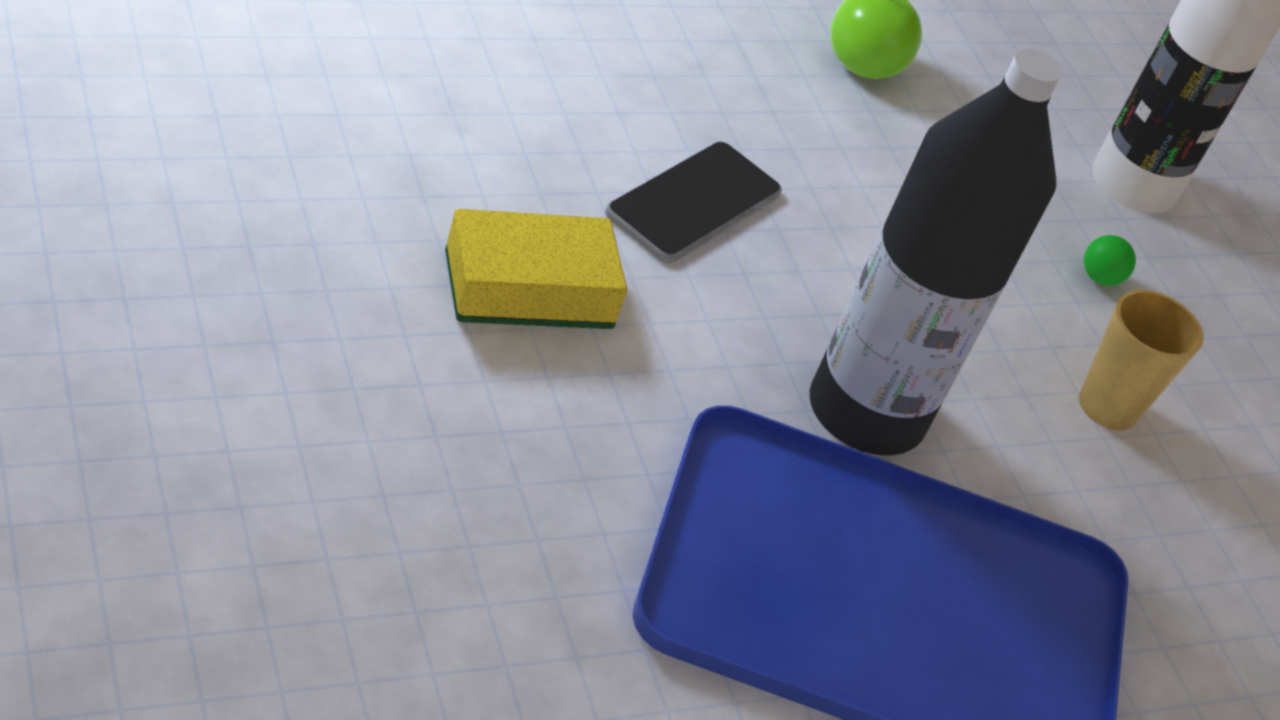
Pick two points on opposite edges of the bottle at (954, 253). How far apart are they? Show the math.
Actual size ≈ 8.6 cm
Endpoints: (886, 219), (1007, 279)
Size in pixels = √((1007 - 886)² + (279 - 219)²) = 135 px
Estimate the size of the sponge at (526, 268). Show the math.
Actual size ≈ 12.1 cm
Endpoints: (447, 264), (623, 273)
Size in pixels = √((623 - 447)² + (273 - 264)²) = 176 px
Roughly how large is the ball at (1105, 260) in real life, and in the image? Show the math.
Actual size ≈ 3.9 cm
Endpoints: (1083, 260), (1135, 260)
Size in pixels = 1135 - 1083 = 52 px
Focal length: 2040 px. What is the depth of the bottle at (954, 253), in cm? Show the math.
Depth = focal length · actual size / size in pixels = 2040 · 8.6 / 135 = 130.0 cm
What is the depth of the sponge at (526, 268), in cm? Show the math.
Depth = focal length · actual size / size in pixels = 2040 · 12.1 / 176 = 140.2 cm
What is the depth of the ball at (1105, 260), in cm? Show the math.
Depth = focal length · actual size / size in pixels = 2040 · 3.9 / 52 = 153.0 cm
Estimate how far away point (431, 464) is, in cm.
129.9
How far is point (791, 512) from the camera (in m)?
1.344
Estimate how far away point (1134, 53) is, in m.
1.837
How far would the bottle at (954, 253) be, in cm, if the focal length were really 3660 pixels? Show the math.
Depth = focal length · actual size / size in pixels = 3660 · 8.6 / 135 = 233.2 cm
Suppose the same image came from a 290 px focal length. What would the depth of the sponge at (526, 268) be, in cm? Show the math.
Depth = focal length · actual size / size in pixels = 290 · 12.1 / 176 = 19.9 cm
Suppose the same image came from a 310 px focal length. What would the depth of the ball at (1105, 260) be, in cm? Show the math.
Depth = focal length · actual size / size in pixels = 310 · 3.9 / 52 = 23.2 cm
